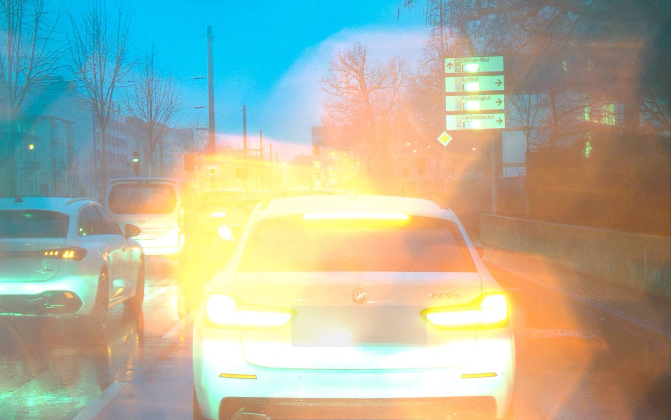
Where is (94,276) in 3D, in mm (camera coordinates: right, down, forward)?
(-2441, 717, 12223)

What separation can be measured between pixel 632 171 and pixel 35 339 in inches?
580

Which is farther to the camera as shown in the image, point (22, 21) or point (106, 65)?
point (106, 65)

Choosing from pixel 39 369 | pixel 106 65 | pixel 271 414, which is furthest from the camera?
pixel 106 65

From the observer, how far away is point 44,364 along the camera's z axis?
1190cm

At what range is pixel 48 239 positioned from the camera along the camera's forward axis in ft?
39.4

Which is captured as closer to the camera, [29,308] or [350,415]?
[350,415]

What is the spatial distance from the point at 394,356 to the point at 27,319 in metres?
6.76

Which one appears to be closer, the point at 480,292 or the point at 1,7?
the point at 480,292

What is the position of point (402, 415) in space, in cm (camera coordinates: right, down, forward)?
(35, 105, 608)

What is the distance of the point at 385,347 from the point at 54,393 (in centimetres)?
662

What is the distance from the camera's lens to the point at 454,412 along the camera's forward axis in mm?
6090

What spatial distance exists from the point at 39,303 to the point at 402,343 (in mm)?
6596

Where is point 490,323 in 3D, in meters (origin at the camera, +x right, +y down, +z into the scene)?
(0.81, 0.60, 6.15)

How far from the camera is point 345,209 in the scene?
6.33m

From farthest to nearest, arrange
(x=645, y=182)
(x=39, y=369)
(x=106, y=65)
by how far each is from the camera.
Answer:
(x=106, y=65), (x=645, y=182), (x=39, y=369)

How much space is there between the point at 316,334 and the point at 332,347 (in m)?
0.20

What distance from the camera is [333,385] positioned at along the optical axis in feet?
20.0

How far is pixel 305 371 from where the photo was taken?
611 centimetres

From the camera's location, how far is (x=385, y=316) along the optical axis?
6.13 meters

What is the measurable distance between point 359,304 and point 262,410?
722 millimetres

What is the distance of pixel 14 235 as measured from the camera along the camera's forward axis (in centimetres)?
1190

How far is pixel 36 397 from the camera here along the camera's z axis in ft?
38.8
